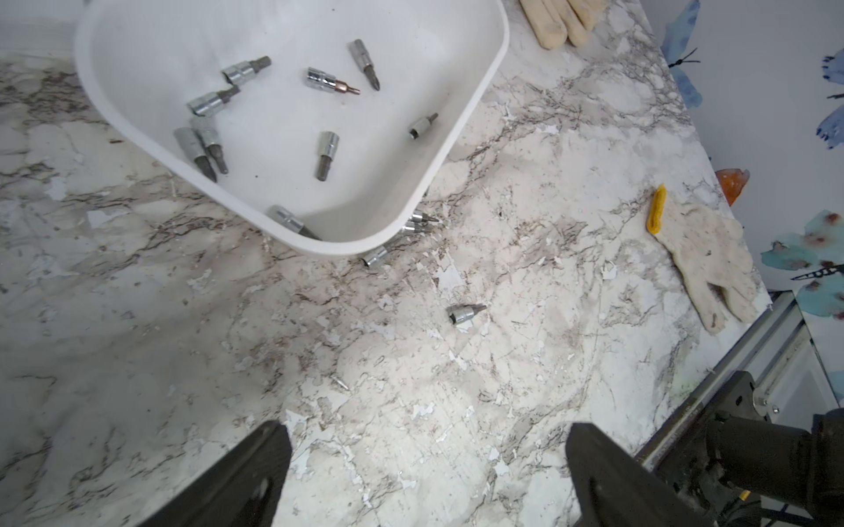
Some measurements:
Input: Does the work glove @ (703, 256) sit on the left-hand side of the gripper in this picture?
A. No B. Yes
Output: A. No
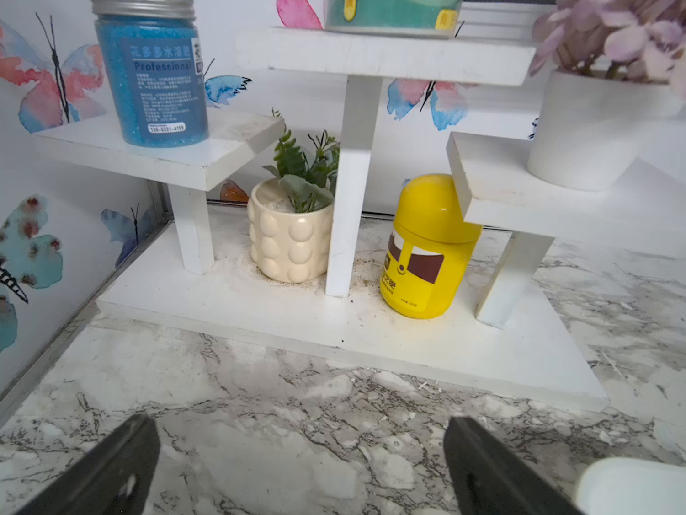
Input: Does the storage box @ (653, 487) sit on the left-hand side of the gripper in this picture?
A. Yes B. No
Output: B. No
